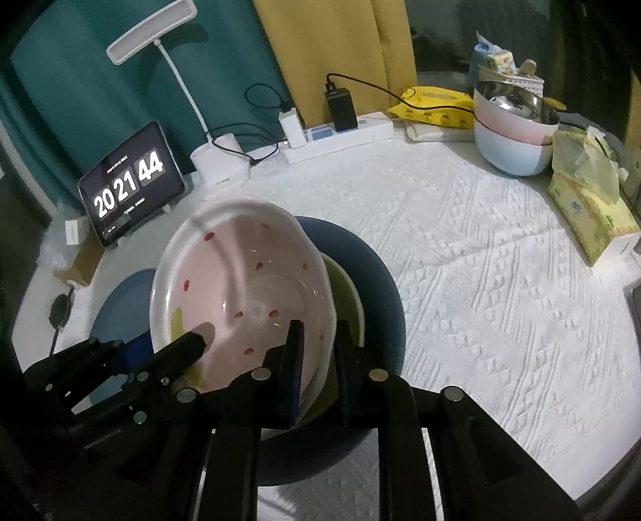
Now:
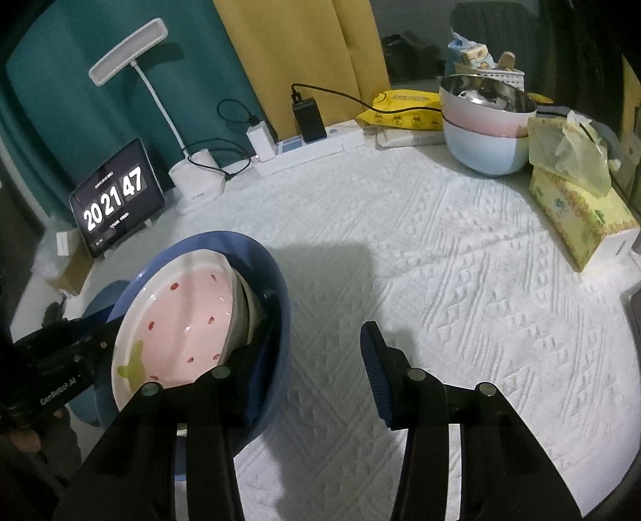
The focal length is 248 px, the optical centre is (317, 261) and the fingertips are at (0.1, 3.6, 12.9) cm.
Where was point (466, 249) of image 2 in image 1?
[500, 241]
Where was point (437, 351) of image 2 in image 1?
[485, 329]
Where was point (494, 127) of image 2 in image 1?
[524, 134]
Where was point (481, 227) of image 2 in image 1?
[510, 222]
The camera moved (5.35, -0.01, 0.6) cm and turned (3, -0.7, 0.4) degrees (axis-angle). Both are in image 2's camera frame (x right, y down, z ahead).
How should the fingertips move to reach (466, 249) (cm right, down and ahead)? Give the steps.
In image 1: (500, 241)
Lens distortion: too large to triangulate
Depth by eye ≈ 18.7 cm
Right of the camera ≈ 13.0 cm
Down from the camera ≈ -1.1 cm
From the fingertips = (right, down, depth) - fingertips = (13.0, -1.1, 18.7) - (0.1, 3.6, 12.9) = (12.9, -4.7, 5.8) cm
Is that point where the fingertips would close? no
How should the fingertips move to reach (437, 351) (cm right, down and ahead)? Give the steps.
In image 1: (485, 329)
Lens distortion: too large to triangulate
Depth by eye ≈ 14.6 cm
Right of the camera ≈ 8.2 cm
Down from the camera ≈ 6.1 cm
From the fingertips = (right, down, depth) - fingertips = (8.2, 6.1, 14.6) - (0.1, 3.6, 12.9) = (8.1, 2.5, 1.7) cm
Is that point where the fingertips would close? no
